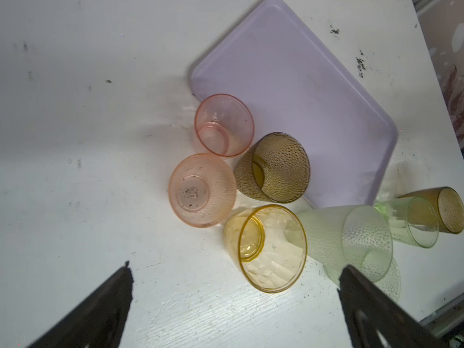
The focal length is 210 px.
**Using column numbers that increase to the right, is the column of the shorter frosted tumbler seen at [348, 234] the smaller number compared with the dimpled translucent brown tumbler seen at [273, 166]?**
No.

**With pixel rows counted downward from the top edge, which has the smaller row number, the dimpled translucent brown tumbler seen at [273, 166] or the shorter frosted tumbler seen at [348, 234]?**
The dimpled translucent brown tumbler.

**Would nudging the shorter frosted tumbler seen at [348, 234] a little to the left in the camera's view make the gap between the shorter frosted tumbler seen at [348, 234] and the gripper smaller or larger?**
Smaller.

